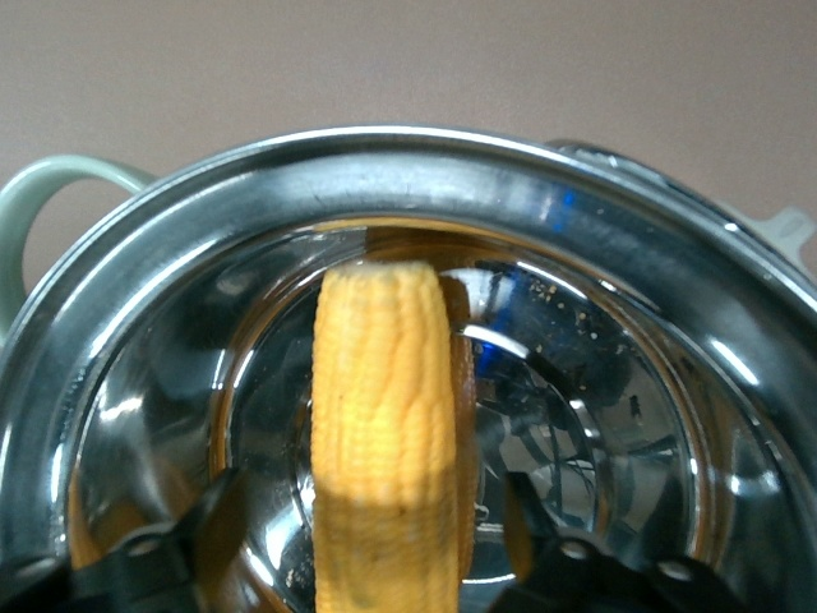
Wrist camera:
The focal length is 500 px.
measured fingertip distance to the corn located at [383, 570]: 3.1 cm
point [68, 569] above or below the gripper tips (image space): below
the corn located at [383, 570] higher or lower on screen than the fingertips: lower
